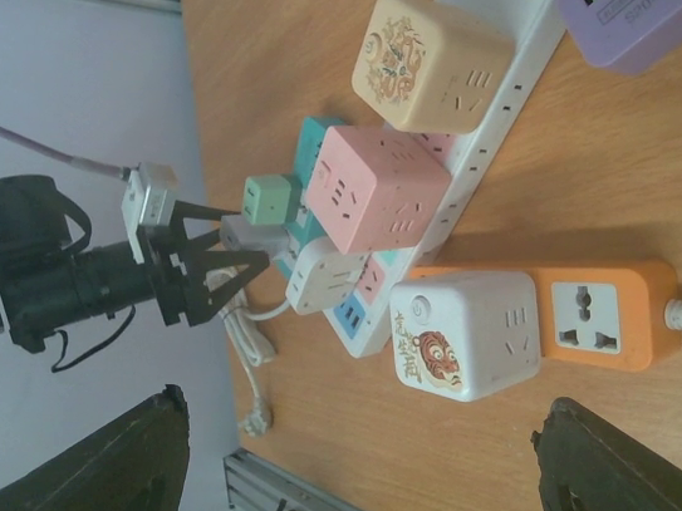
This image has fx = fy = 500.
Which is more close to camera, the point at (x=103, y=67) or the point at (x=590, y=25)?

the point at (x=590, y=25)

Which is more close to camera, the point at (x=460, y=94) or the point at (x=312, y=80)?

the point at (x=460, y=94)

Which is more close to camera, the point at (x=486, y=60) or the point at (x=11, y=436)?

the point at (x=486, y=60)

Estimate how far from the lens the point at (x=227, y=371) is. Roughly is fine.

around 79 cm

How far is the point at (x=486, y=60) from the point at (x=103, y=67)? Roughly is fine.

around 67 cm

